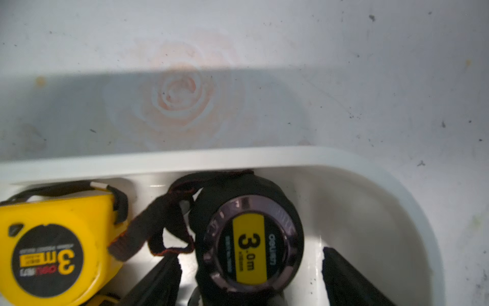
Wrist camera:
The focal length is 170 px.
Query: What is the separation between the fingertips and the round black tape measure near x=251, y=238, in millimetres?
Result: 19
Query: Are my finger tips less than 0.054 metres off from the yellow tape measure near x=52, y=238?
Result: nope
